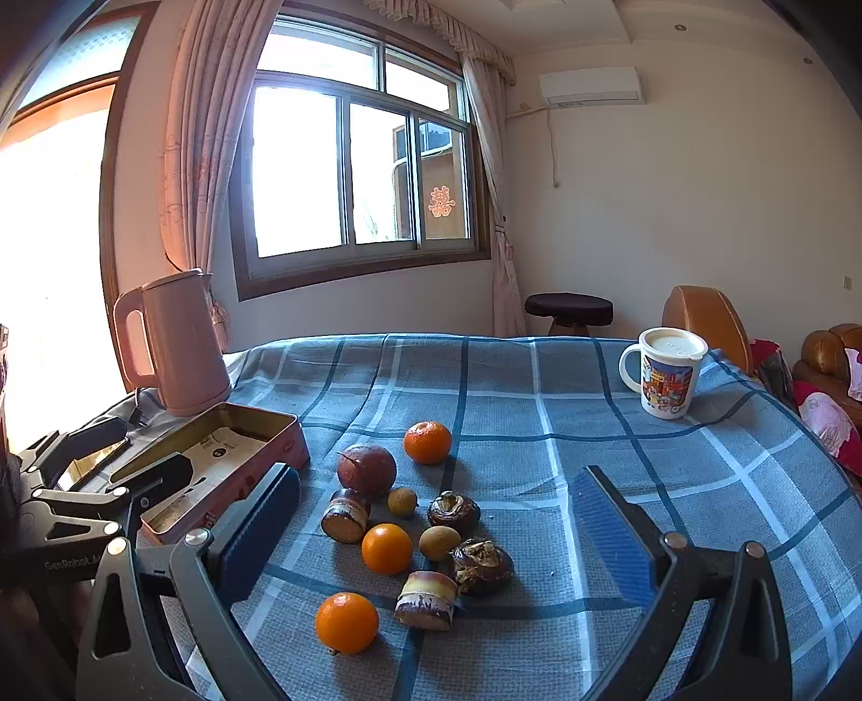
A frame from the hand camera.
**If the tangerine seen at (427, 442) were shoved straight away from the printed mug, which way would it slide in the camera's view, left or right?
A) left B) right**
A) left

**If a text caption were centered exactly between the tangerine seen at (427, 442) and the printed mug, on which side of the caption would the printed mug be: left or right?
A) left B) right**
B) right

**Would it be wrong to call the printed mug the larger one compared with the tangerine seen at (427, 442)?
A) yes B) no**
B) no

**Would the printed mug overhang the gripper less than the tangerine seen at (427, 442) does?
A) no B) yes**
A) no

